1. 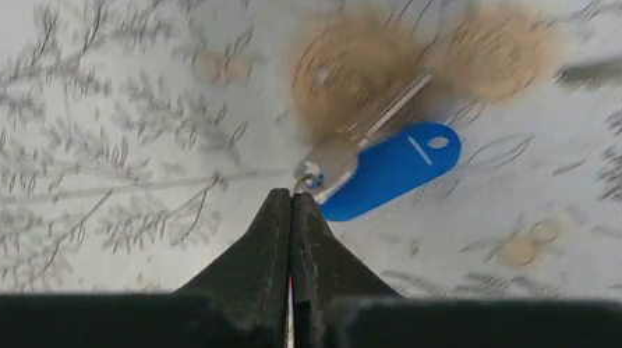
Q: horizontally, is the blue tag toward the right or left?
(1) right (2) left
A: 1
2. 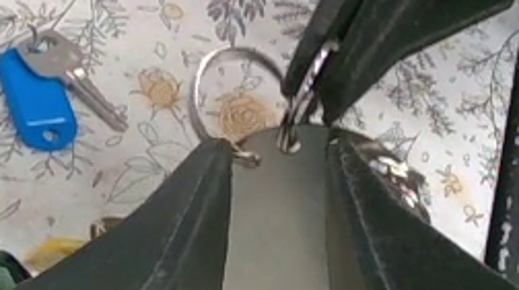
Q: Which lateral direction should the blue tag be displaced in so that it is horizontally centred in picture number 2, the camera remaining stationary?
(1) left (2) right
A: 2
